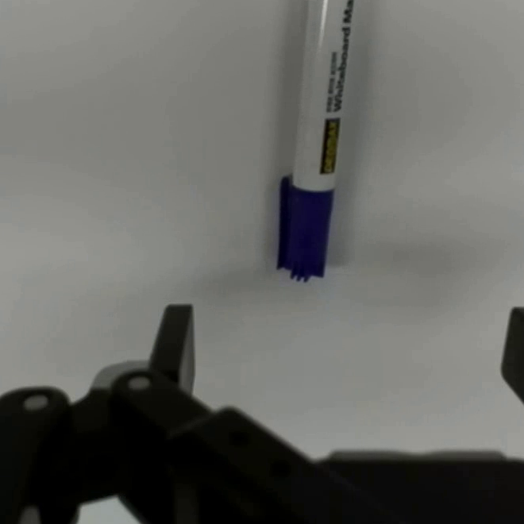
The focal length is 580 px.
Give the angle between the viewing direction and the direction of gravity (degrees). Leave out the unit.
28

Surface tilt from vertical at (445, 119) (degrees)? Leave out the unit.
90

